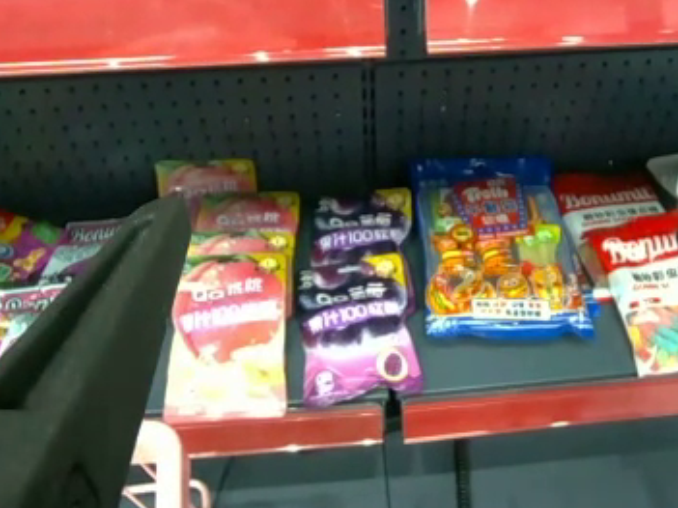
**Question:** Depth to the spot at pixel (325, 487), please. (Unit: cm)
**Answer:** 94.4 cm.

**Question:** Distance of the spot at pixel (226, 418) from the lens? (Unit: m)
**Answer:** 0.596 m.

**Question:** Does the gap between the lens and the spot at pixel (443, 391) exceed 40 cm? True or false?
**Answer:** True.

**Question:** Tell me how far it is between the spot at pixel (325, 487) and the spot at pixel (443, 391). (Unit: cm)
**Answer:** 42.9 cm.

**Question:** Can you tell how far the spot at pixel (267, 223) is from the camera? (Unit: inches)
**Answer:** 28.5 in.

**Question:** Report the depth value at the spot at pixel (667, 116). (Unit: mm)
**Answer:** 732 mm.

